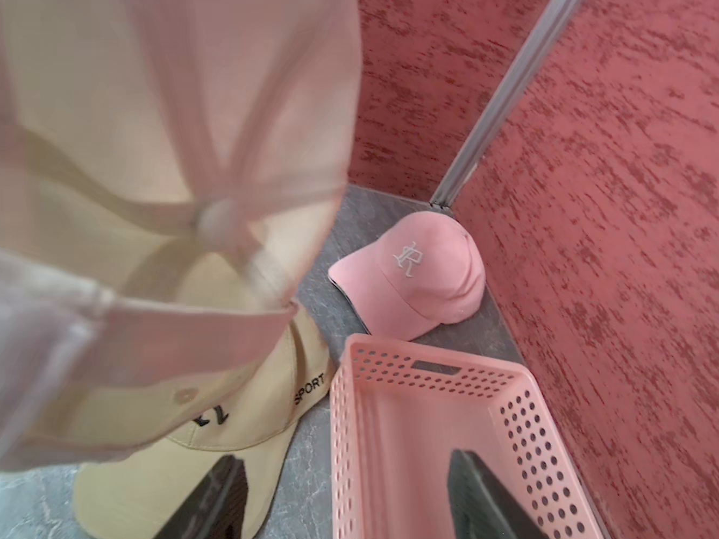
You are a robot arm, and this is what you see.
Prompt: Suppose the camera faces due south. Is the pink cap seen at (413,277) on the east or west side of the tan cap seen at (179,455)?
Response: west

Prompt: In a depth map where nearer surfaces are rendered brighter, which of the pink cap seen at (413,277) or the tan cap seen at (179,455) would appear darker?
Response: the pink cap

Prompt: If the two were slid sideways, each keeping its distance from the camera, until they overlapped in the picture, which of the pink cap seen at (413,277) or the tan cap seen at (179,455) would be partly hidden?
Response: the pink cap

